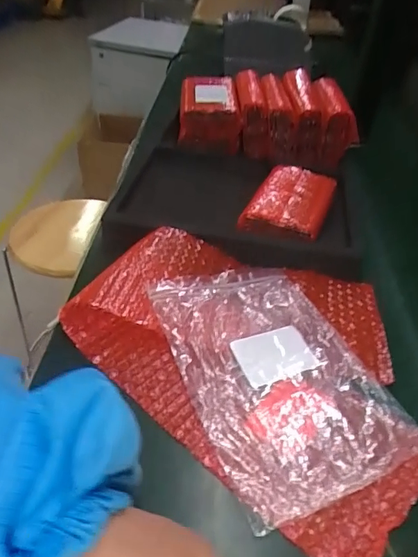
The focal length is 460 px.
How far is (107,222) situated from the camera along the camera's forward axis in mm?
534

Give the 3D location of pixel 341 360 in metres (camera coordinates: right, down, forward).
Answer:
(0.119, 0.074, 0.414)

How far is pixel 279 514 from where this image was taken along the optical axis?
1.022 feet

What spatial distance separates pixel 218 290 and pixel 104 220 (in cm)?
16.6

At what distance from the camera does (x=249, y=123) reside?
2.238 ft

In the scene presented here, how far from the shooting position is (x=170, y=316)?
0.43m

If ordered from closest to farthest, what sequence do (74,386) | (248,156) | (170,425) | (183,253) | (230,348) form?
1. (74,386)
2. (170,425)
3. (230,348)
4. (183,253)
5. (248,156)

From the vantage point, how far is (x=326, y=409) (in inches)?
14.70

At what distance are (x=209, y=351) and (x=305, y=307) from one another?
118 mm

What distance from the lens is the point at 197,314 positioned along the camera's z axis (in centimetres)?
43.7

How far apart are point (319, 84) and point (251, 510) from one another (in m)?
0.67

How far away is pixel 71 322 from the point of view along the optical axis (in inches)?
16.85

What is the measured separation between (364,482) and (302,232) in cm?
27.7

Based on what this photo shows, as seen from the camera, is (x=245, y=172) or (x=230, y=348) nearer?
(x=230, y=348)

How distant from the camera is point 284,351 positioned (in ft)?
1.39

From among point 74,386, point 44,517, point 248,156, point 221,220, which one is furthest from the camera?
point 221,220

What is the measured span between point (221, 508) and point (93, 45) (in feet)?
7.77

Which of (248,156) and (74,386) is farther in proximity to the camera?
(248,156)

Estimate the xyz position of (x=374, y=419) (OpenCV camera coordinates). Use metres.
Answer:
(0.131, 0.112, 0.366)

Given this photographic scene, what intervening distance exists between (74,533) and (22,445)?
0.04 meters

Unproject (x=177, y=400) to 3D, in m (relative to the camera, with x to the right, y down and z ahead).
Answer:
(-0.026, 0.101, 0.383)

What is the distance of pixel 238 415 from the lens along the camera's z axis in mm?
372
